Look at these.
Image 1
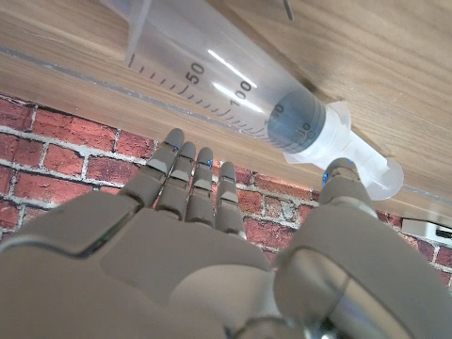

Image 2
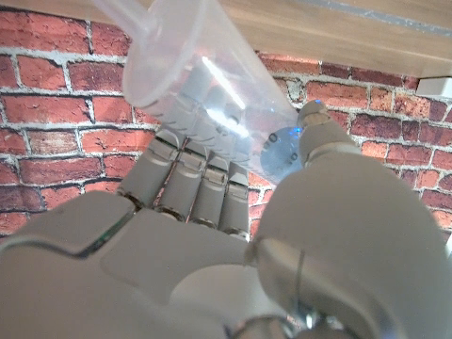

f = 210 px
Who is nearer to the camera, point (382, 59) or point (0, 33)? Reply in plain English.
It looks like point (0, 33) is nearer.
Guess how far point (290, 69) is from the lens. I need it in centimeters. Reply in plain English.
I'd estimate 56.2 cm.
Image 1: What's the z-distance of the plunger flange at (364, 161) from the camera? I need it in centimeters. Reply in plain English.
23.7 cm or so.
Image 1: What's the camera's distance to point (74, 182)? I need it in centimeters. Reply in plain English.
Close to 49.7 cm.
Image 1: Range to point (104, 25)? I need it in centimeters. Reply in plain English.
That's 16.3 cm.
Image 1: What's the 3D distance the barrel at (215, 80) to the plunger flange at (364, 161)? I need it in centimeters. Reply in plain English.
Around 19.8 cm, point to point.
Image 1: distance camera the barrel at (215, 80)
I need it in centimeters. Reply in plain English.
It's roughly 12.4 cm from the lens.
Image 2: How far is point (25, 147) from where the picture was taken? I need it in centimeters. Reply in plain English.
It's roughly 48.2 cm from the lens.
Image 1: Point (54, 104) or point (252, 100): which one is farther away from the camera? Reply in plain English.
Point (54, 104) is more distant.
